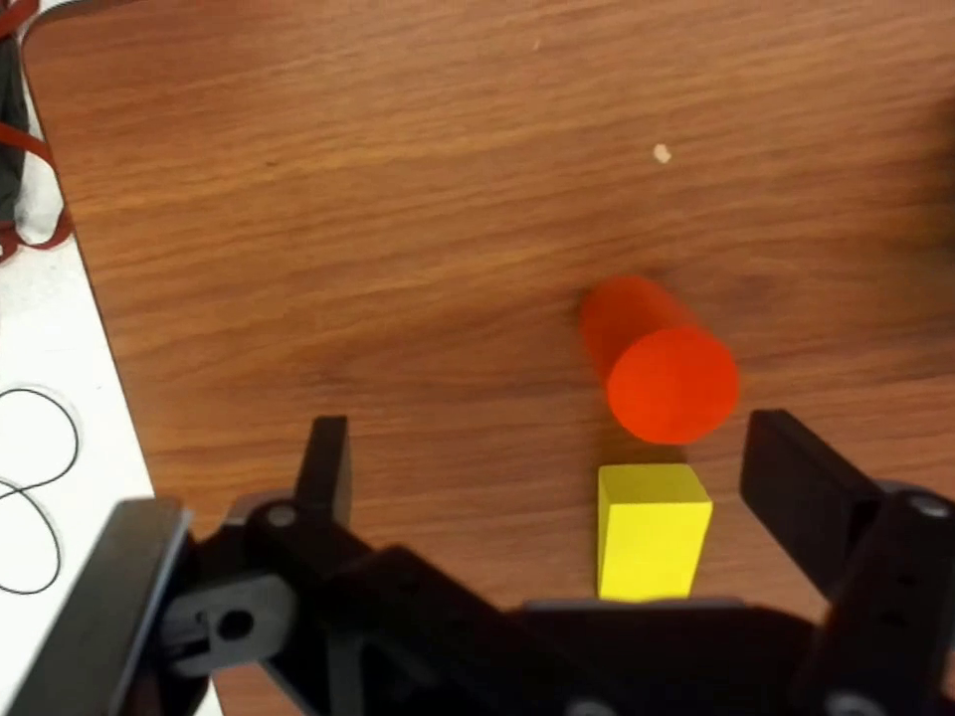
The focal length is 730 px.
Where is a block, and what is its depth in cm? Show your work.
Position in the image: (654, 500)
Opposite edges: (599, 532), (706, 533)
Size in the image = sqrt((706 - 599)**2 + (533 - 532)**2) = 107 px
Actual size ~ 3.2 cm
Distance = focal length * actual size / size in the image = 730 * 3.2 / 107 = 21.8 cm
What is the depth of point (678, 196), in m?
0.21
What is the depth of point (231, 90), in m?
0.21
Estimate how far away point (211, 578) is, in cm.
11.0
